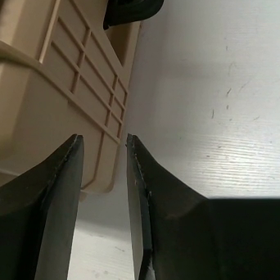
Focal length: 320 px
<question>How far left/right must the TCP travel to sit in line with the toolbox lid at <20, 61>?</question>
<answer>left 4 centimeters</answer>
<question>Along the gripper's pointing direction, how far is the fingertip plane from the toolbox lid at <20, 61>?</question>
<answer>4 centimeters</answer>
